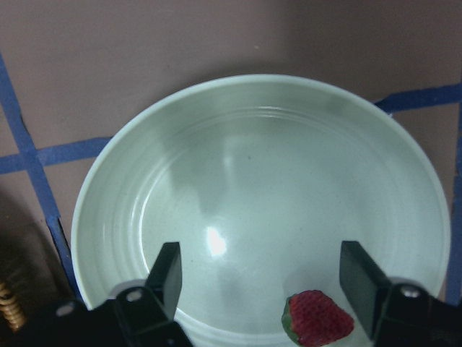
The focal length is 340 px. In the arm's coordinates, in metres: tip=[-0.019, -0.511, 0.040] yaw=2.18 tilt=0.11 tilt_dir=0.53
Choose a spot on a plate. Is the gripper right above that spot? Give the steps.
Plate: at (257, 170)
Going straight down, the gripper lands at: (258, 220)
Error right in the image ≈ -0.001 m
Error up in the image ≈ 0.030 m
Image right, in the arm's axes = (cos(yaw), sin(yaw)) = (cos(2.18), sin(2.18)) = (-0.572, 0.820)
Image up, in the arm's axes = (-sin(yaw), cos(yaw)) = (-0.820, -0.572)
Move = error right · image right + error up · image up = -0.001 · (-0.572, 0.820) + 0.030 · (-0.820, -0.572) = (-0.024, -0.018) m
Target = tip + move = (-0.019, -0.511) + (-0.024, -0.018) = (-0.043, -0.529) m
Length of the move = √((-0.024)² + (-0.018)²) = 0.030 m
Lined up (within 0.02 m)? 0.030 ≥ 0.02, so no
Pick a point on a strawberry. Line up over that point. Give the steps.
Strawberry: at (315, 322)
Going straight down, the gripper lands at: (258, 220)
Error right in the image ≈ 0.031 m
Error up in the image ≈ -0.055 m
Image right, in the arm's axes = (cos(yaw), sin(yaw)) = (cos(2.18), sin(2.18)) = (-0.572, 0.820)
Image up, in the arm's axes = (-sin(yaw), cos(yaw)) = (-0.820, -0.572)
Move = error right · image right + error up · image up = 0.031 · (-0.572, 0.820) + (-0.055) · (-0.820, -0.572) = (0.027, 0.057) m
Target = tip + move = (-0.019, -0.511) + (0.027, 0.057) = (0.008, -0.454) m
Length of the move = √(0.027² + 0.057²) = 0.063 m
Lined up already (within 0.02 m)? 0.063 ≥ 0.02, so no
